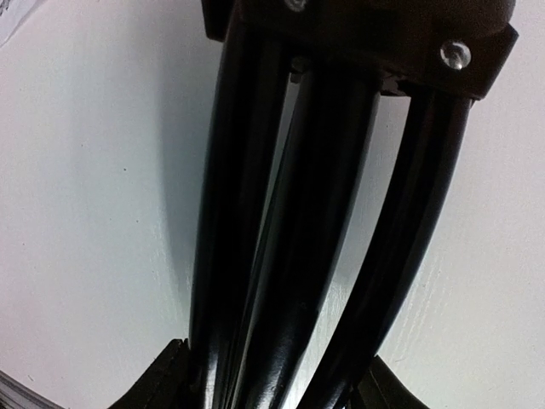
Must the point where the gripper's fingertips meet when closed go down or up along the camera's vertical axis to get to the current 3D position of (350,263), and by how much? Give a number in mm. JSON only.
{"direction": "up", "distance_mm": 28}

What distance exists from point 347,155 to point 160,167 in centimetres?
8.3

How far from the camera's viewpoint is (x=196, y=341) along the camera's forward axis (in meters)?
0.07

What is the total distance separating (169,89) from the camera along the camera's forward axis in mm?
105

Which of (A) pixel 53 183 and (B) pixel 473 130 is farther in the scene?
(A) pixel 53 183

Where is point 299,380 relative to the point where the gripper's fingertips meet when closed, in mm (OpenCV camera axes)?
(18, 41, 43)

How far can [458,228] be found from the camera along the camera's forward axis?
0.10 m

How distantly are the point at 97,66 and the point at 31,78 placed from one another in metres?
0.05

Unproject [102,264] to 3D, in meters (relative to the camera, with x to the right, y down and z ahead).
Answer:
(-0.084, 0.030, 0.132)

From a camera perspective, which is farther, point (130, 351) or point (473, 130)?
point (130, 351)

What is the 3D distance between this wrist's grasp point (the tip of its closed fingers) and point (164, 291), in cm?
6.2

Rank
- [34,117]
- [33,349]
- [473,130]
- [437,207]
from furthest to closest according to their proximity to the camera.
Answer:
1. [33,349]
2. [34,117]
3. [473,130]
4. [437,207]

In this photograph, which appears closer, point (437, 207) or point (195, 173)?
point (437, 207)

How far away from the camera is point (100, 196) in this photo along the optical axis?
121mm

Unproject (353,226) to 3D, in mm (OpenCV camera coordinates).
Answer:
(34, 8, 111)

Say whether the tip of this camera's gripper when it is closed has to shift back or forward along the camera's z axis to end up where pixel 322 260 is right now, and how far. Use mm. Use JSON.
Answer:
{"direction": "back", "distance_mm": 31}

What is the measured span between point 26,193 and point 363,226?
0.577ft

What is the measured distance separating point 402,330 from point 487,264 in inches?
2.02

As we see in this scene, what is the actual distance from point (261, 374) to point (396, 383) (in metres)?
0.04

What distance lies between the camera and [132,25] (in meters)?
0.10

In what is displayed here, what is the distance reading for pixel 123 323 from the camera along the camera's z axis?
0.463 feet

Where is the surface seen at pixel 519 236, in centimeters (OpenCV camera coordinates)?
(11.9, 1.5, 10.2)

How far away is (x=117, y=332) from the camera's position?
14.4 cm

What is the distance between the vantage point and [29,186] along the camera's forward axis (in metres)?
0.13

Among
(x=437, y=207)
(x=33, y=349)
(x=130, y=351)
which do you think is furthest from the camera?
(x=33, y=349)

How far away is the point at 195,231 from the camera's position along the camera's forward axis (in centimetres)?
12.0
